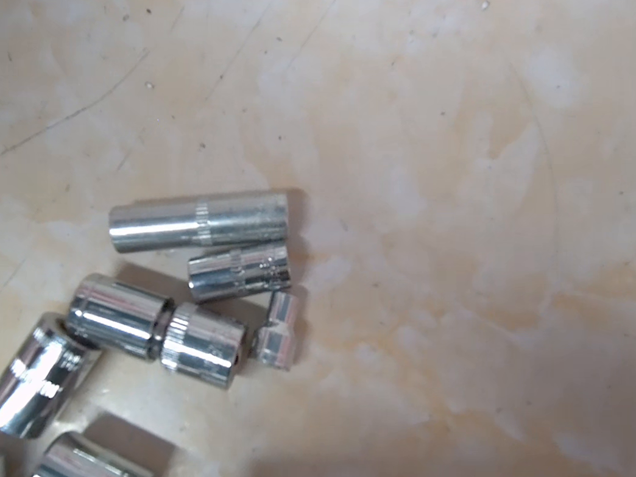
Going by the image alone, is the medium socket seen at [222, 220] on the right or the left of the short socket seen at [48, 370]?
Right.
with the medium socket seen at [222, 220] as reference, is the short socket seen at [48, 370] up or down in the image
Down.
